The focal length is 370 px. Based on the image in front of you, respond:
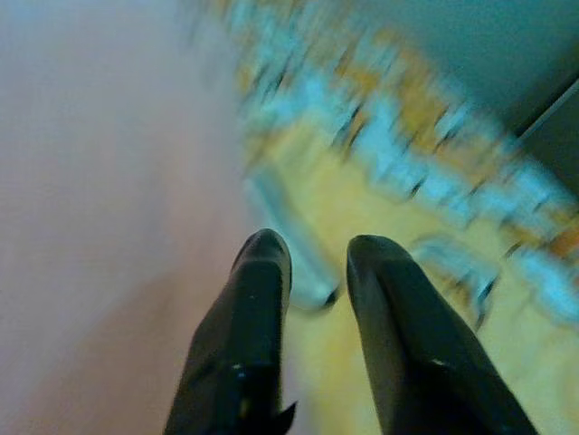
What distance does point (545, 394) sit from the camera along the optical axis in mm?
299

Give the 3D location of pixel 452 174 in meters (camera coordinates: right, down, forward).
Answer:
(0.247, -0.061, 0.541)

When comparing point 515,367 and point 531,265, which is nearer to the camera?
point 515,367

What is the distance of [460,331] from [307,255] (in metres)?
0.18

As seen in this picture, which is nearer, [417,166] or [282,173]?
[282,173]

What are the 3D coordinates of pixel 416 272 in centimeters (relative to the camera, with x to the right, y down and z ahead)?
(2.7, 1.2, 7.6)

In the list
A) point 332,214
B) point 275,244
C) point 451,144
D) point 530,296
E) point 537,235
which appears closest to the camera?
point 275,244

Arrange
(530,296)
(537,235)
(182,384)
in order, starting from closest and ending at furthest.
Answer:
1. (182,384)
2. (530,296)
3. (537,235)

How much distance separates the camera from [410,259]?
8.2 centimetres

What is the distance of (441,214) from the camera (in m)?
0.44

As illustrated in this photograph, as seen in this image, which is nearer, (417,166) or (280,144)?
(280,144)

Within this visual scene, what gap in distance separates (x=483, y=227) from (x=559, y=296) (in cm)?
10.8

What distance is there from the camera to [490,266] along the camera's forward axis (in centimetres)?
39.4

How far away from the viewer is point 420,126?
0.64 metres

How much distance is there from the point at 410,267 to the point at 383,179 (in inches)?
14.95

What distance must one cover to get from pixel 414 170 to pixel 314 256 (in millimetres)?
312

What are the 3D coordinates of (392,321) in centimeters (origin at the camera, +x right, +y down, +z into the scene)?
(1.9, 1.9, 6.5)

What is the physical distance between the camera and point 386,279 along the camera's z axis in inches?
2.89

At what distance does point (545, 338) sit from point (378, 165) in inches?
9.83

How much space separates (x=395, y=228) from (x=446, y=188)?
16.7 cm

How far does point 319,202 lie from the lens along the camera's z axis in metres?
0.28

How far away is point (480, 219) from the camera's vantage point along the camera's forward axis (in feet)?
1.54

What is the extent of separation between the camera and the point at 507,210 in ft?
1.71
